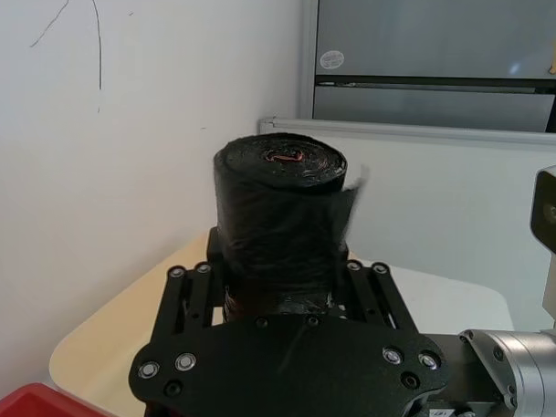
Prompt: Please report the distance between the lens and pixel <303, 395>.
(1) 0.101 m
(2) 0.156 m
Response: (1)

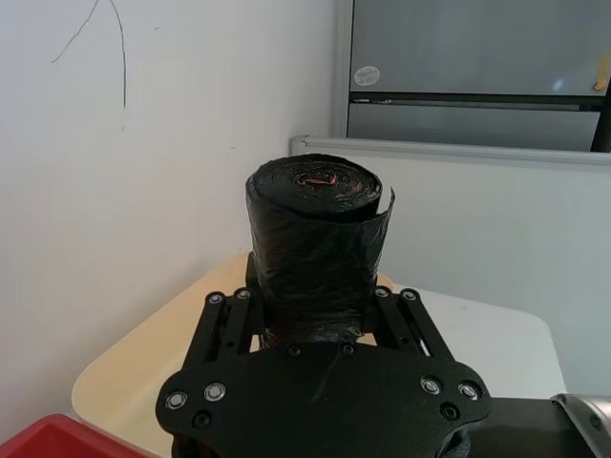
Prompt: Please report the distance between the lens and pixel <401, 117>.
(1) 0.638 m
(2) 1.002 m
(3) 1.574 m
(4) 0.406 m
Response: (2)

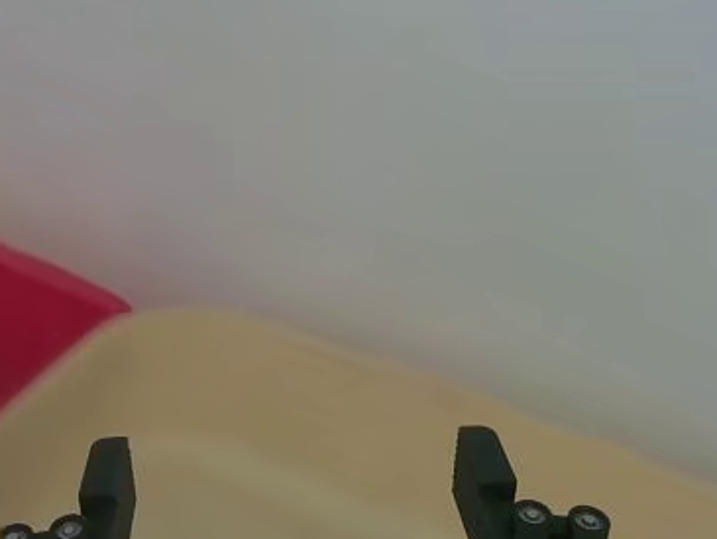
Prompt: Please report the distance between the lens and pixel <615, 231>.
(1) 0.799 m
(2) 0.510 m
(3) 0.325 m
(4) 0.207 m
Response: (3)

